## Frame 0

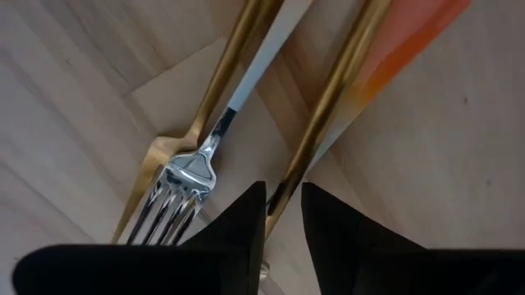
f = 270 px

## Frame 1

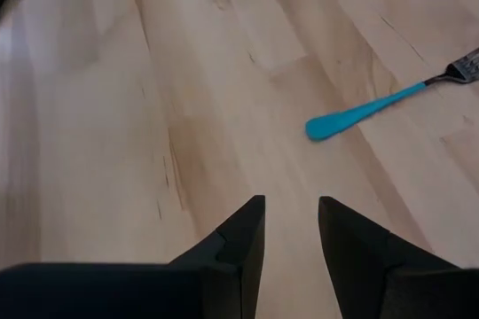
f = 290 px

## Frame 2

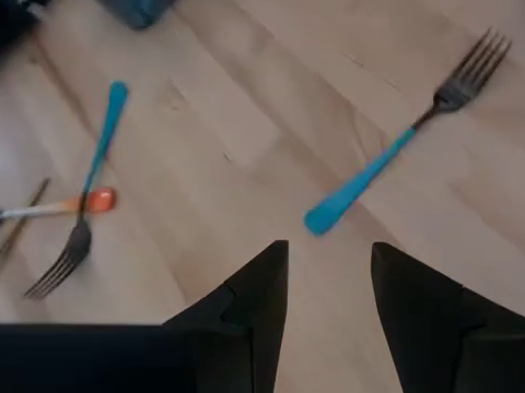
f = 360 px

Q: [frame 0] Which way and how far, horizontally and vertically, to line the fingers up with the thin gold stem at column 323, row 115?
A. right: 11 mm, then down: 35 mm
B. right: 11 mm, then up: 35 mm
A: B
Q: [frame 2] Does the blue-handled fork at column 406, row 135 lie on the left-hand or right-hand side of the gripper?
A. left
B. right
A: B
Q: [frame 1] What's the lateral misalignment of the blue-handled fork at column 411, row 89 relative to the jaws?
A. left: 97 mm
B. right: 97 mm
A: B
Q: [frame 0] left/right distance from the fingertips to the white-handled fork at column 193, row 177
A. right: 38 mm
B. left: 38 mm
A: B
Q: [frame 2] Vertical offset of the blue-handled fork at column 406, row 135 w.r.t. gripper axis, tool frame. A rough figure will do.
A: Up: 14 mm
